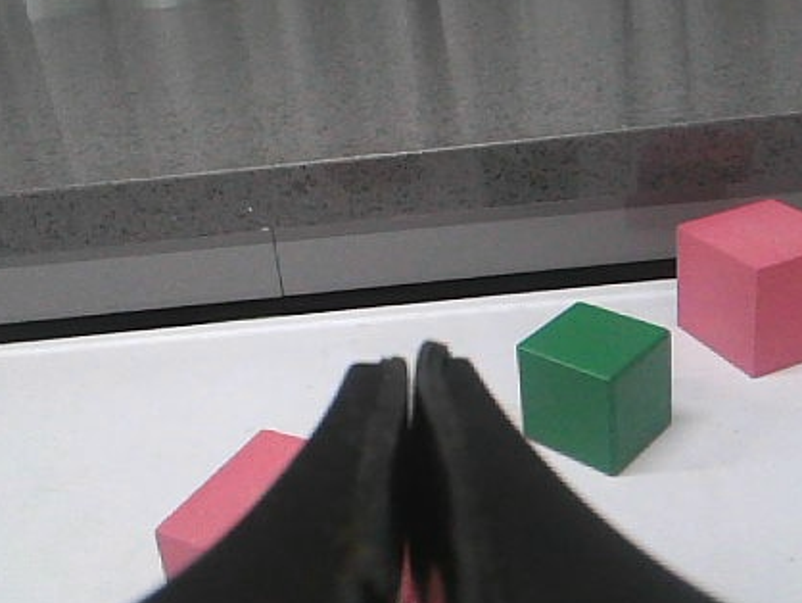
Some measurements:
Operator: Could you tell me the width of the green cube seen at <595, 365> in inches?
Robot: 2.8
